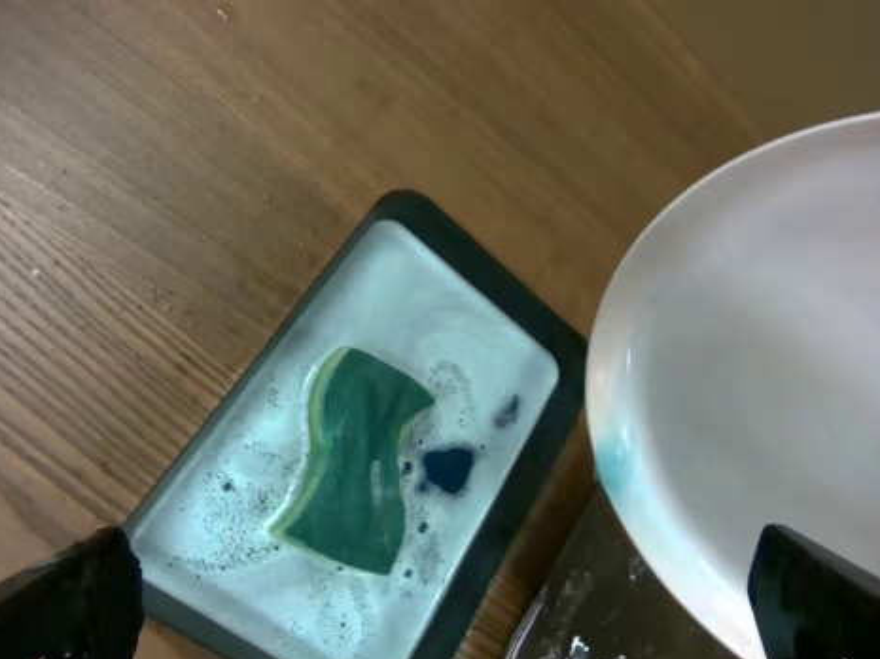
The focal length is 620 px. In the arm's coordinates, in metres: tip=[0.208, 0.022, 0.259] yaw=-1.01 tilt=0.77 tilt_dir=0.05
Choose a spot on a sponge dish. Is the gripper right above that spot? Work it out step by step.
Sponge dish: pixel (218, 512)
Spot straight below the gripper: (228, 491)
Error right in the image ~ -0.004 m
Error up in the image ~ -0.010 m
Image right, in the arm's axes = (cos(yaw), sin(yaw)) = (cos(-1.01), sin(-1.01)) = (0.532, -0.847)
Image up, in the arm's axes = (-sin(yaw), cos(yaw)) = (0.847, 0.532)
Move = error right * image right + error up * image up = -0.004 * (0.532, -0.847) + (-0.010) * (0.847, 0.532) = (-0.011, -0.002) m
Target = tip + move = (0.208, 0.022) + (-0.011, -0.002) = (0.197, 0.020) m
Length of the move = sqrt((-0.011)**2 + (-0.002)**2) = 0.011 m
Lined up (within 0.02 m)? 0.011 < 0.02, so yes
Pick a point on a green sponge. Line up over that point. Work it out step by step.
Green sponge: pixel (351, 455)
Spot straight below the gripper: (228, 491)
Error right in the image ~ 0.066 m
Error up in the image ~ 0.021 m
Image right, in the arm's axes = (cos(yaw), sin(yaw)) = (cos(-1.01), sin(-1.01)) = (0.532, -0.847)
Image up, in the arm's axes = (-sin(yaw), cos(yaw)) = (0.847, 0.532)
Move = error right * image right + error up * image up = 0.066 * (0.532, -0.847) + 0.021 * (0.847, 0.532) = (0.053, -0.045) m
Target = tip + move = (0.208, 0.022) + (0.053, -0.045) = (0.261, -0.023) m
Length of the move = sqrt(0.053**2 + (-0.045)**2) = 0.070 m
Lined up before the move (within 0.02 m)? 0.070 >= 0.02, so no
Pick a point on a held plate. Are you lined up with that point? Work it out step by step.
Held plate: pixel (863, 360)
Spot straight below the gripper: (228, 491)
Error right in the image ~ 0.154 m
Error up in the image ~ 0.048 m
Image right, in the arm's axes = (cos(yaw), sin(yaw)) = (cos(-1.01), sin(-1.01)) = (0.532, -0.847)
Image up, in the arm's axes = (-sin(yaw), cos(yaw)) = (0.847, 0.532)
Move = error right * image right + error up * image up = 0.154 * (0.532, -0.847) + 0.048 * (0.847, 0.532) = (0.123, -0.105) m
Target = tip + move = (0.208, 0.022) + (0.123, -0.105) = (0.331, -0.083) m
Length of the move = sqrt(0.123**2 + (-0.105)**2) = 0.162 m
Lined up (within 0.02 m)? 0.162 >= 0.02, so no
